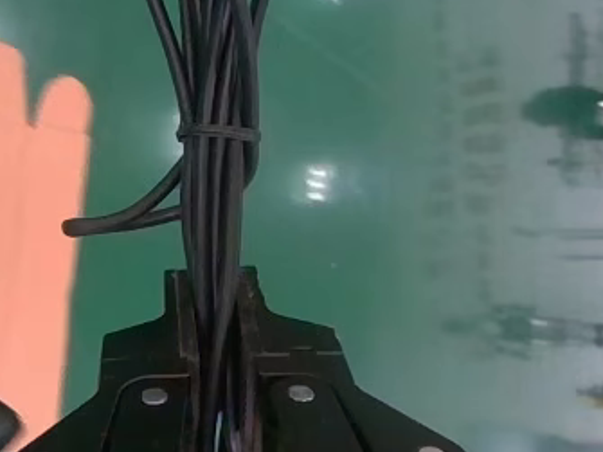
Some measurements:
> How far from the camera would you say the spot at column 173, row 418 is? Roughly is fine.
About 11 cm.
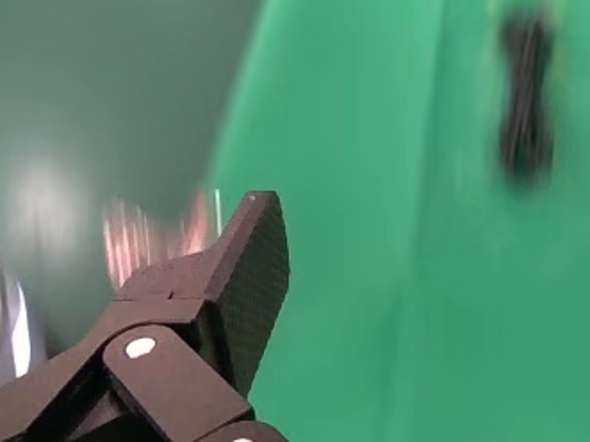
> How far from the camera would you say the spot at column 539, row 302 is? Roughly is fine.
About 53 cm.
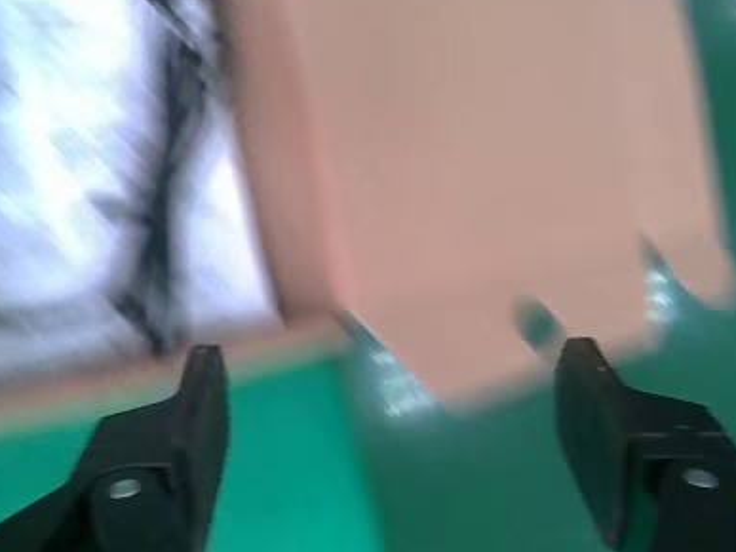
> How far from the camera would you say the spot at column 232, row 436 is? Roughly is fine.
About 34 cm.
